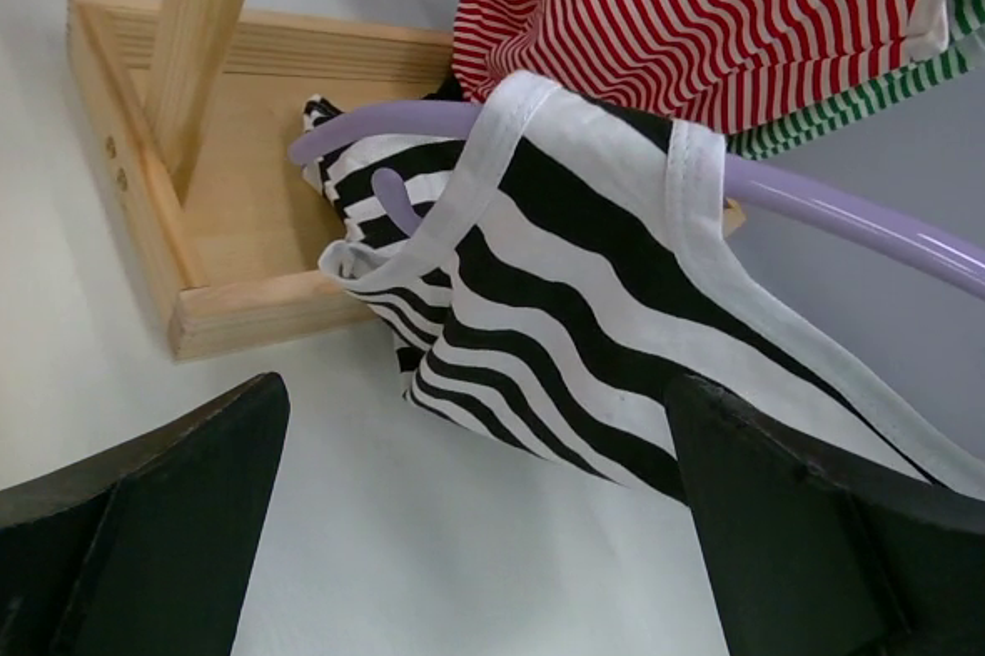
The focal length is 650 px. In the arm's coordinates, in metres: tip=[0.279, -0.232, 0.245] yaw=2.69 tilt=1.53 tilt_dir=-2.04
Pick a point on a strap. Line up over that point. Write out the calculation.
Strap: at (693, 181)
Where the gripper would land: (248, 612)
Offset right in the image ≈ 0.027 m
Offset up in the image ≈ 0.040 m
Image right, in the arm's axes = (cos(yaw), sin(yaw)) = (cos(2.69), sin(2.69)) = (-0.900, 0.436)
Image up, in the arm's axes = (-sin(yaw), cos(yaw)) = (-0.436, -0.900)
Move = offset right × image right + offset up × image up = 0.027 × (-0.900, 0.436) + 0.040 × (-0.436, -0.900) = (-0.042, -0.024) m
New position = tip + move = (0.279, -0.232) + (-0.042, -0.024) = (0.237, -0.256) m
Length of the move = √((-0.042)² + (-0.024)²) = 0.048 m
Lined up to begin with (within 0.02 m)? 0.048 ≥ 0.02, so no
